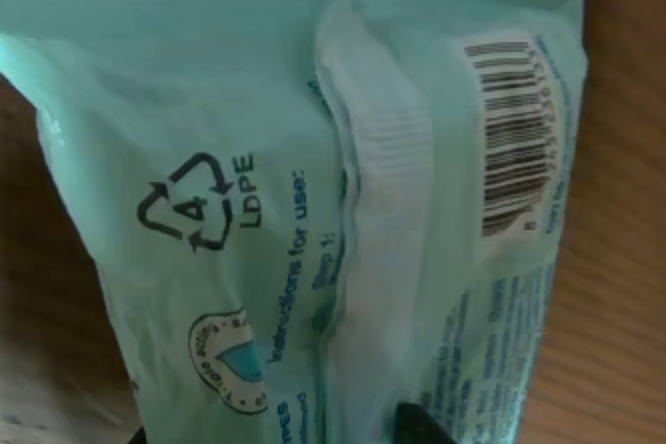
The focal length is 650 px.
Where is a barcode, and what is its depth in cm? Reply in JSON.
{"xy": [509, 69], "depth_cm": 8.3}
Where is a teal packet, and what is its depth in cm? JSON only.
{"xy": [309, 117], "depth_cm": 7.6}
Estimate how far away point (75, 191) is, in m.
0.07
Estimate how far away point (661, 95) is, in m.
0.12
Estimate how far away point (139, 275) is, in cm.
7.3
